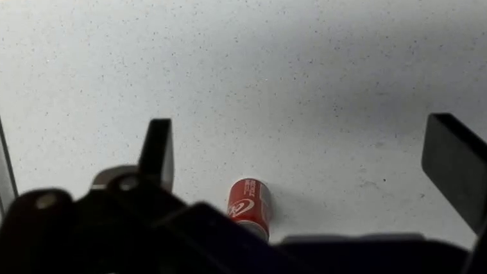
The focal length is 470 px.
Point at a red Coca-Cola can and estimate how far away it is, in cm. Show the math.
Position in the image: (249, 196)
Edges: (228, 205), (271, 211)
Size in the image = √((271 − 228)² + (211 − 205)²) = 43 px
Actual size ≈ 5.7 cm
Depth = focal length × actual size / size in the image = 470 × 5.7 / 43 = 62.3 cm
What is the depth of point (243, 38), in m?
0.61
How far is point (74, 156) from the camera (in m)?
0.69
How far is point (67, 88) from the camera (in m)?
0.66
